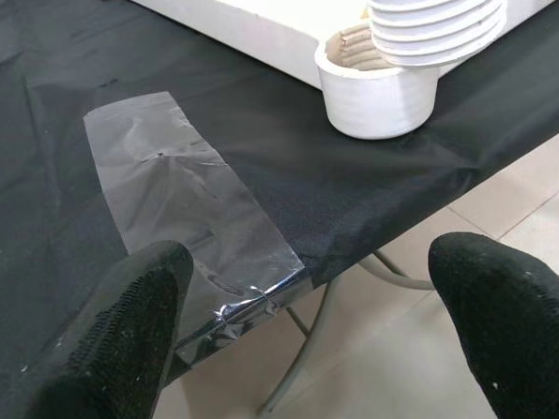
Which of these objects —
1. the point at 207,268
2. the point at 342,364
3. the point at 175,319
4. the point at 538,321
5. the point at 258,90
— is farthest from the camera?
the point at 342,364

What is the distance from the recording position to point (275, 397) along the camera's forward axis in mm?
752

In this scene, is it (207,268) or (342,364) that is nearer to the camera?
(207,268)

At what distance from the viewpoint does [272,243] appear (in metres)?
0.15

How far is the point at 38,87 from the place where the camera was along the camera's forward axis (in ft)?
1.05

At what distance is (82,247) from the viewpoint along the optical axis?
17.3 cm

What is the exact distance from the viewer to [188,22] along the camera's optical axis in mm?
338

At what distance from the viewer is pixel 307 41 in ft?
0.71

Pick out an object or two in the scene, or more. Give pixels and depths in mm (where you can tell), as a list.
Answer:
- clear plastic bag (181, 201)
- round socket (377, 92): 170 mm

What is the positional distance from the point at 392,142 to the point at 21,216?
195 millimetres

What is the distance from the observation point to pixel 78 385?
5.6cm

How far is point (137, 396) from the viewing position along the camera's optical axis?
67mm

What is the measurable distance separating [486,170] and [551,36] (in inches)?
4.57

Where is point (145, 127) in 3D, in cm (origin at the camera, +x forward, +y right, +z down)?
(23.2, -8.1, -5.0)

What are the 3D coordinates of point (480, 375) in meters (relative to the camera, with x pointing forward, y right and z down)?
(0.080, 0.043, 0.035)

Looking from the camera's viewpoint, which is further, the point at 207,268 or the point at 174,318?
the point at 207,268

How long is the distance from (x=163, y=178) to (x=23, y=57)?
1.012 feet
